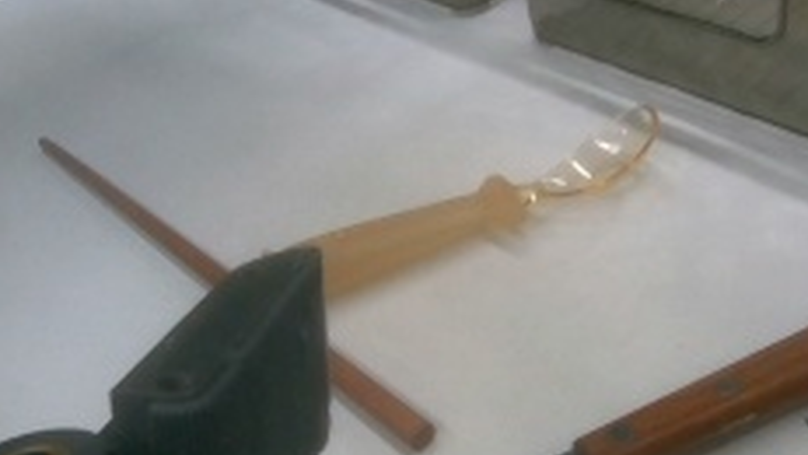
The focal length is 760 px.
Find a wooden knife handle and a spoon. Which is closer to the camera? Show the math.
Wooden knife handle: pixel (767, 386), depth ≈ 17.0 cm
Spoon: pixel (379, 246), depth ≈ 23.3 cm
Comparison: 17.0 < 23.3
Closer: wooden knife handle
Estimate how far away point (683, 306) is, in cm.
20.6
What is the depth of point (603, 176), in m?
0.249
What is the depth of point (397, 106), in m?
0.301
